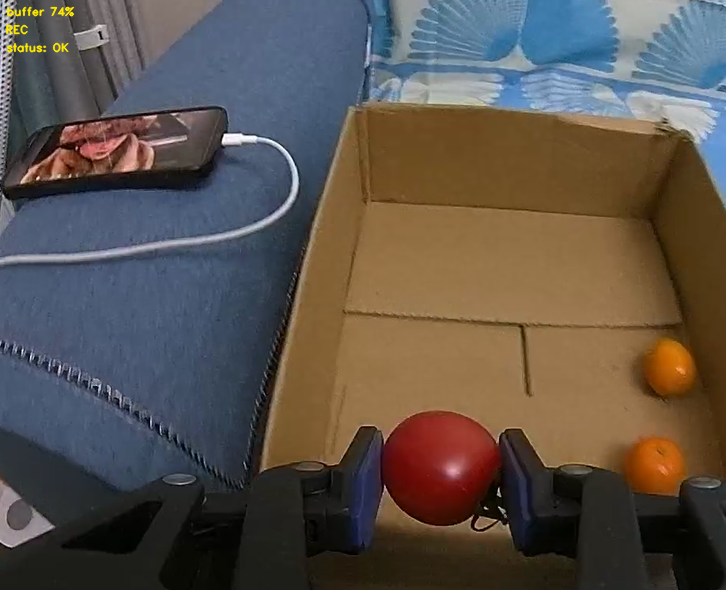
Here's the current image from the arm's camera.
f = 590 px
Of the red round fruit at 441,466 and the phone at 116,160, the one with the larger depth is the phone.
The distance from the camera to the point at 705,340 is 380 millimetres.
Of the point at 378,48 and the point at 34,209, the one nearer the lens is the point at 34,209.
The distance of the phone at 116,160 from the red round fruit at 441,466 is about 320 millimetres.
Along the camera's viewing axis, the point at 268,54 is 513 millimetres out.
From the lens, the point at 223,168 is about 384 millimetres away.
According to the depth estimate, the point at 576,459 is 355 millimetres from the camera.
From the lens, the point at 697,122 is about 644 millimetres away.
